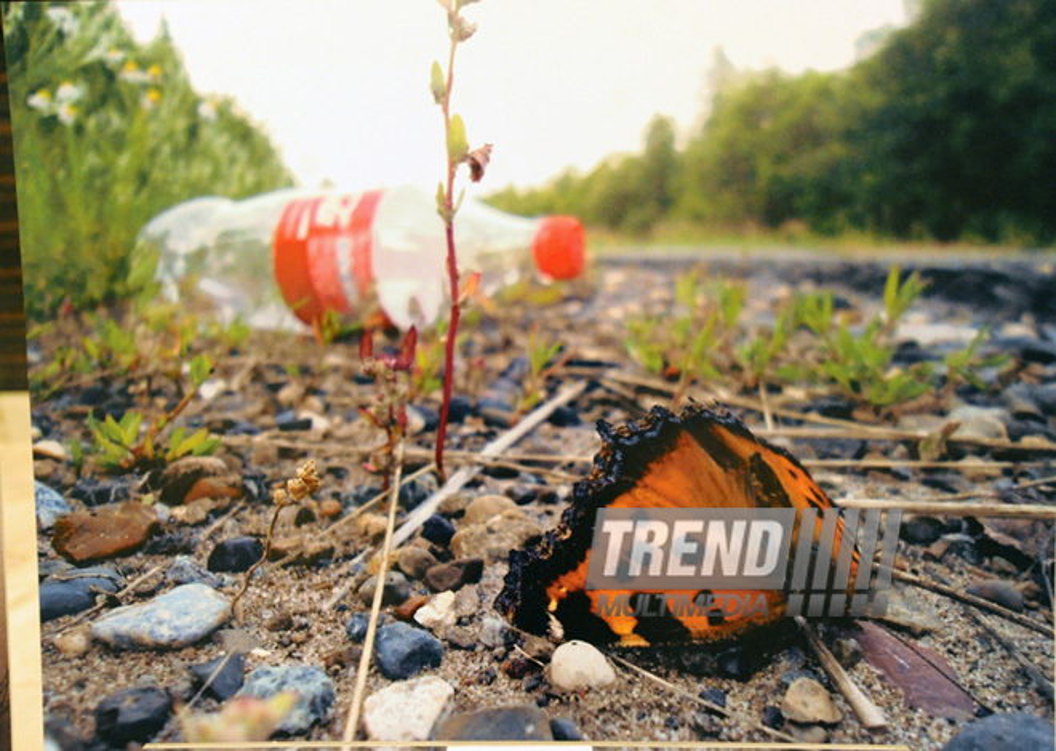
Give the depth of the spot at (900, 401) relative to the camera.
about 28cm

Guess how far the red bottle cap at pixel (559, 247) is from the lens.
about 39cm

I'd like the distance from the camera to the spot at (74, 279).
about 35cm

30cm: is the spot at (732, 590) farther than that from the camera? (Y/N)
N

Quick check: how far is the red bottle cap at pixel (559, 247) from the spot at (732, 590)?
about 24cm

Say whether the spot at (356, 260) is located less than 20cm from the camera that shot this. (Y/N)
N

